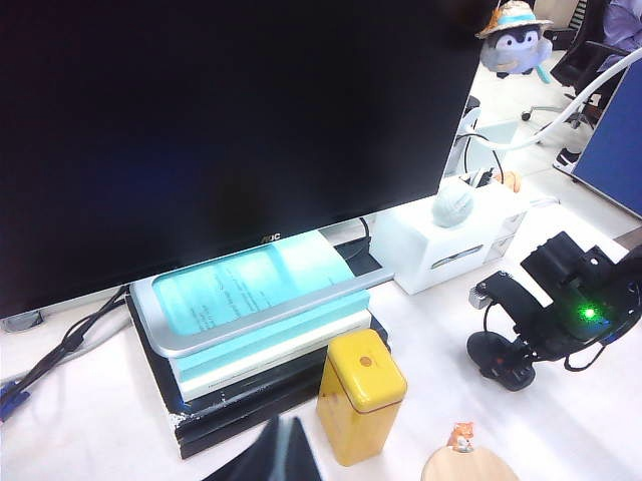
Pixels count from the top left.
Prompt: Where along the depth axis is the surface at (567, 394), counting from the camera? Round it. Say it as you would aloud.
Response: Sixty-three centimetres.

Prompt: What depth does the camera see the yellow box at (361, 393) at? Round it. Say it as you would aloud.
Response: Forty-four centimetres.

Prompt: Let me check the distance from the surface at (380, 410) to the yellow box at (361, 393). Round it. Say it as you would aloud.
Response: Three centimetres.

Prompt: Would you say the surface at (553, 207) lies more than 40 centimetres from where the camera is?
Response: Yes.

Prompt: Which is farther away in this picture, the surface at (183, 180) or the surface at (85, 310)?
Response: The surface at (85, 310).

